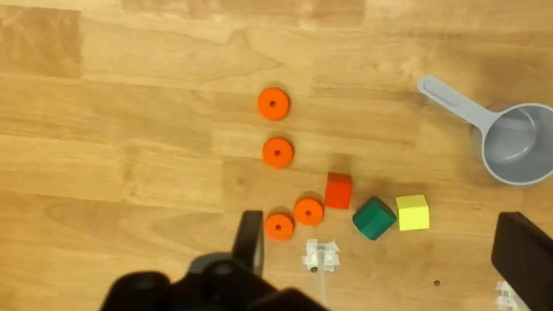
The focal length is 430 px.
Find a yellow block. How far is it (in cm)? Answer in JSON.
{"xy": [413, 213], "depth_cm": 50.4}
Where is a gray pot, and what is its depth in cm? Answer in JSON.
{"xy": [552, 145], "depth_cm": 46.2}
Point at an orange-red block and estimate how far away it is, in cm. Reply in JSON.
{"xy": [338, 191], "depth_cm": 49.8}
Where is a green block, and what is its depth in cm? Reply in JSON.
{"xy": [375, 217], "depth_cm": 49.8}
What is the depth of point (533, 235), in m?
0.136
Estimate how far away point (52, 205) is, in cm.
56.7
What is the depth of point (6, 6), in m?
0.493
